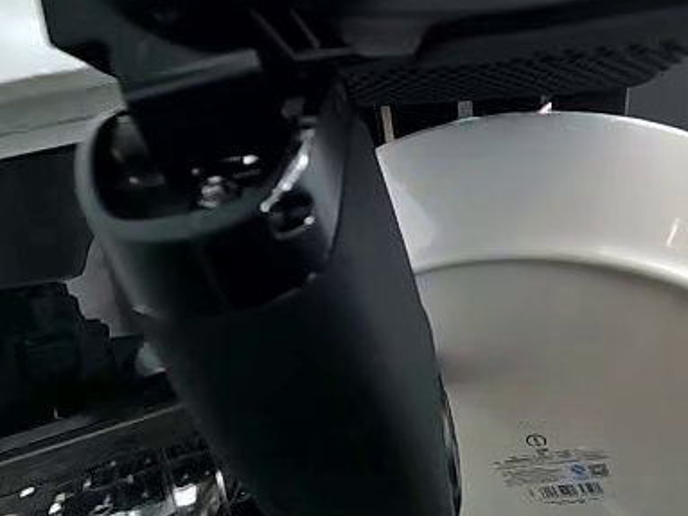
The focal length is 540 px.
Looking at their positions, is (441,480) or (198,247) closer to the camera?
(198,247)

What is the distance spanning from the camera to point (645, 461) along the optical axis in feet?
0.40

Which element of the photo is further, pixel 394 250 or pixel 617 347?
pixel 617 347

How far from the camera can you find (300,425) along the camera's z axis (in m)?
0.07

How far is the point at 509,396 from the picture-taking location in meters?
0.12

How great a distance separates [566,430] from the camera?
4.78 inches

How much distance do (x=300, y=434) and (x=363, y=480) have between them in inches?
0.58

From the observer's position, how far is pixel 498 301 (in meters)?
0.10

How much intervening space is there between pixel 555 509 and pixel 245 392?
110mm

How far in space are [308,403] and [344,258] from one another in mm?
21

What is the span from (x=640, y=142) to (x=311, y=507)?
8.5cm

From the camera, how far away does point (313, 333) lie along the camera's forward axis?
0.07 m

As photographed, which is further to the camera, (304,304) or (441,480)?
(441,480)

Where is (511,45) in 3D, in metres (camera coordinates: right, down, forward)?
(0.019, -0.024, 0.058)

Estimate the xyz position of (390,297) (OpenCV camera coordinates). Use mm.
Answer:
(6, 5, 74)

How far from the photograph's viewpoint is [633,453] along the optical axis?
122 millimetres

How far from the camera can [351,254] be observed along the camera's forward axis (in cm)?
6.5
